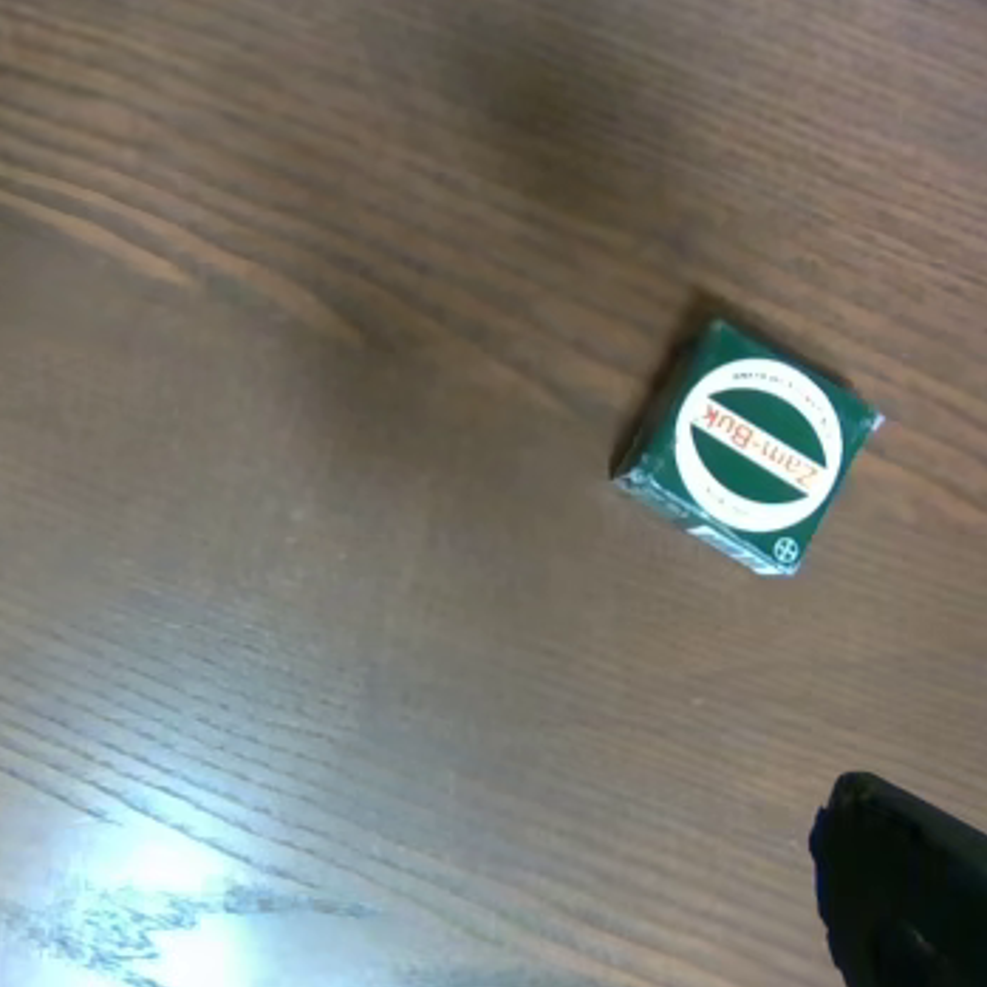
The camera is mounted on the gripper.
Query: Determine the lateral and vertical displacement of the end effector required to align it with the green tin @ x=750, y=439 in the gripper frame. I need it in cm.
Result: 12.5 centimeters to the right, 4.0 centimeters down
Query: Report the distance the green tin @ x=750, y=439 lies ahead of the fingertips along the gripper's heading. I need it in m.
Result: approx. 0.205 meters
